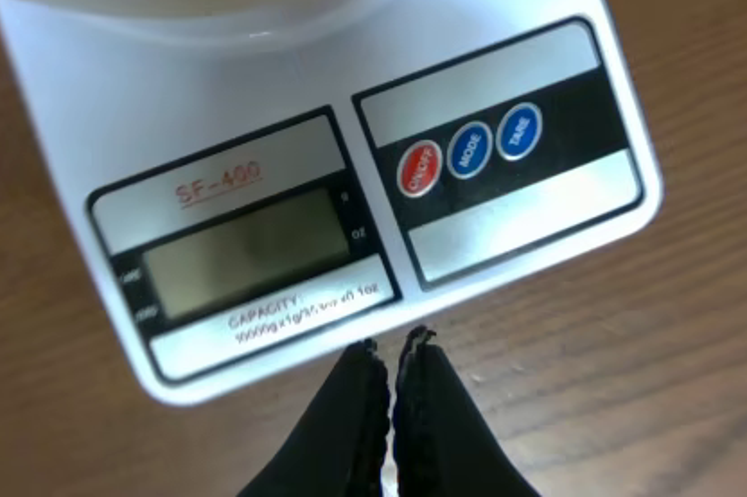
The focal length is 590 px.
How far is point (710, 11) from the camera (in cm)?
18.0
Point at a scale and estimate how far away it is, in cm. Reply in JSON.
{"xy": [324, 173], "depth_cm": 15.1}
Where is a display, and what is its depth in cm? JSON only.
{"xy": [272, 246], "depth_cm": 15.2}
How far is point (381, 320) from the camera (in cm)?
15.5
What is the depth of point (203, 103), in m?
0.148
